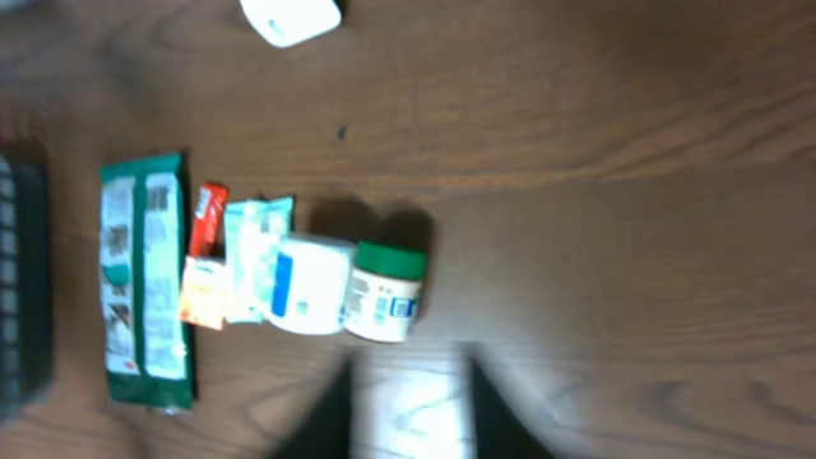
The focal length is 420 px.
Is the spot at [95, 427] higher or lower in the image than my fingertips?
lower
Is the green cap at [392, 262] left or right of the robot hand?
left
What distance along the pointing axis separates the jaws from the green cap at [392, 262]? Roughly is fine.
25 centimetres
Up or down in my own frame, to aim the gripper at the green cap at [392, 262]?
down
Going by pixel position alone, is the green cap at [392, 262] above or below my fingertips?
above
